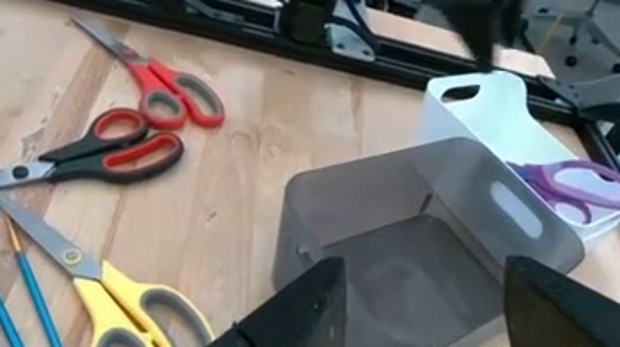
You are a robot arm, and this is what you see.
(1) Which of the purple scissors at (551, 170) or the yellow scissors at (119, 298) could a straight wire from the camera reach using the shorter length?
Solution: The yellow scissors.
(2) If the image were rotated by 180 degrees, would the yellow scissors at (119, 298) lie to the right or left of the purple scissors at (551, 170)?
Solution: Right.
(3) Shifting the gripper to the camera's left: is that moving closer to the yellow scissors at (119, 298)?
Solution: Yes.
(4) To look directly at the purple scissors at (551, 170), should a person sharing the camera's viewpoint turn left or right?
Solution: Right.
